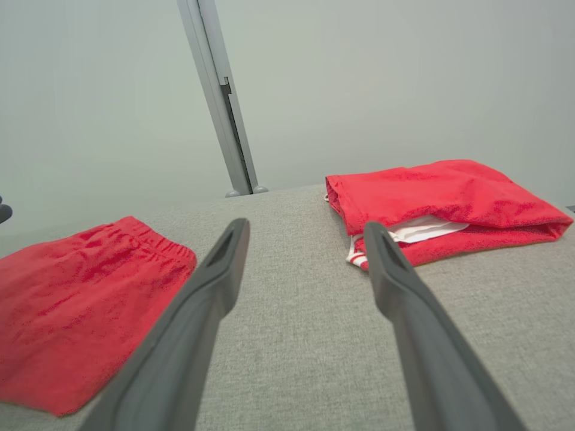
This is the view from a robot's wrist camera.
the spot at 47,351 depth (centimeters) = 19.9
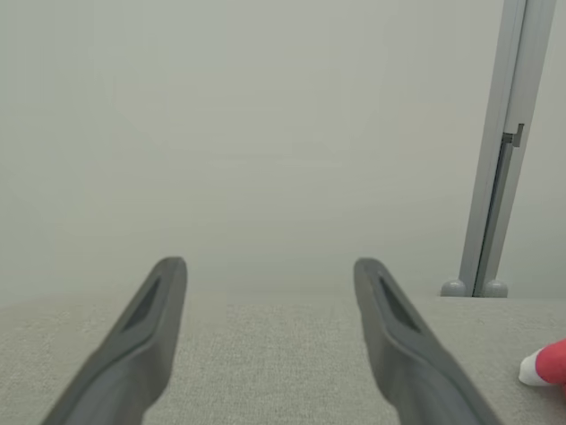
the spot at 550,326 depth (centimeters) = 39.2
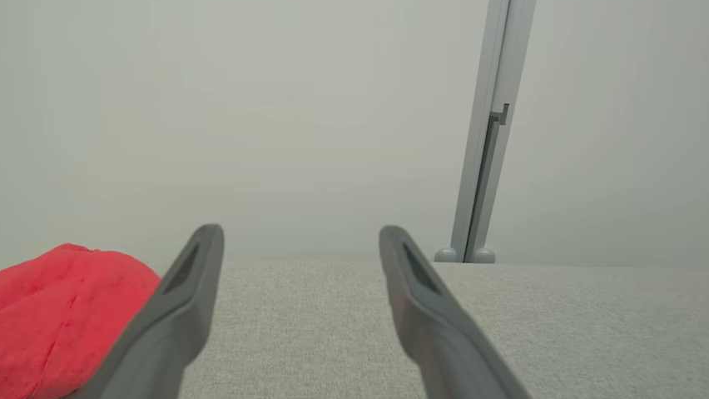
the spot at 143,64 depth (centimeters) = 63.3
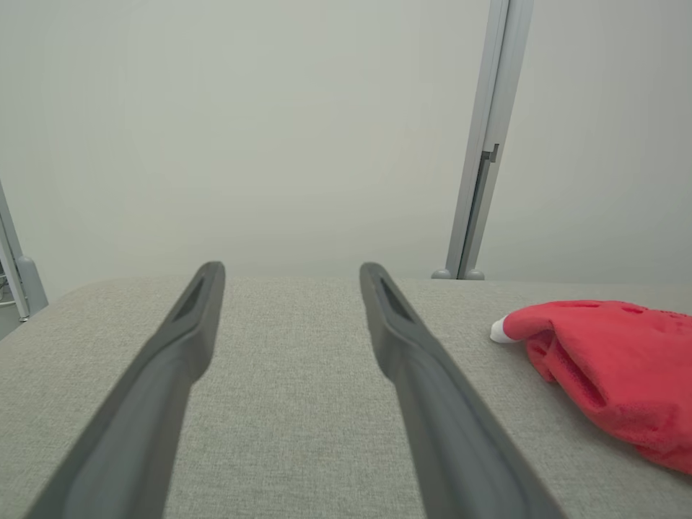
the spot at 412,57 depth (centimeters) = 61.9
